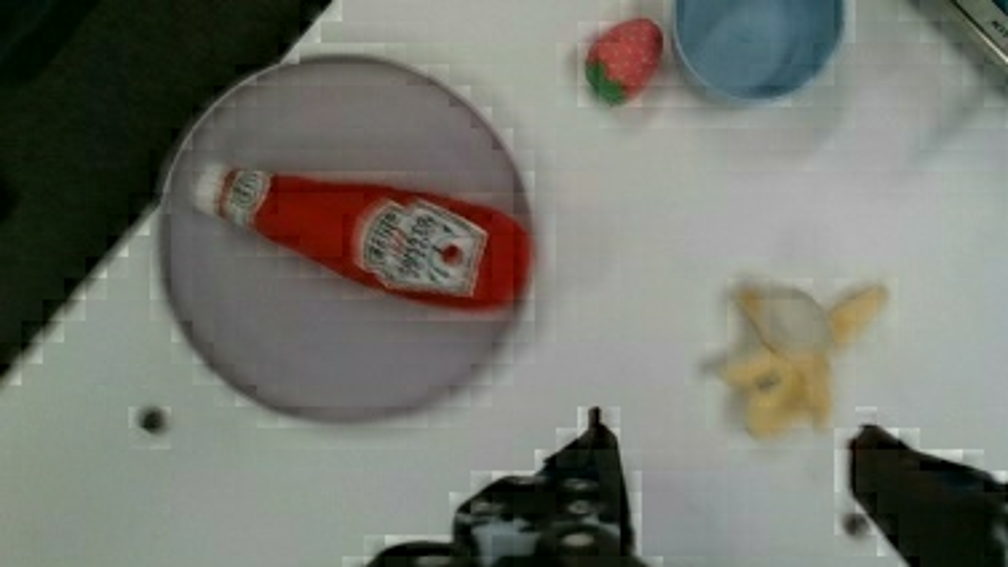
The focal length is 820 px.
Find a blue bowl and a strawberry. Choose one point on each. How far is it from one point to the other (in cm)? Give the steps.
Blue bowl: pixel (760, 41), depth: about 56.0 cm
Strawberry: pixel (621, 62), depth: about 55.1 cm
Offset in the image plane: about 9.6 cm
Depth offset = 56.0 - 55.1 = 0.9 cm
Total distance = sqrt(offset in the image plane^2 + depth offset^2) = sqrt(9.6^2 + 0.9^2) = 9.6 cm
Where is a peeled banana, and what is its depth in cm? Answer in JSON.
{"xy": [795, 351], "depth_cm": 56.3}
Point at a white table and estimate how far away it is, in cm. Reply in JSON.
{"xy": [402, 522], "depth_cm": 56.1}
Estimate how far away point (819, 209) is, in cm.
56.7
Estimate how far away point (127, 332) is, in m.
0.563
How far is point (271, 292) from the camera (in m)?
0.562
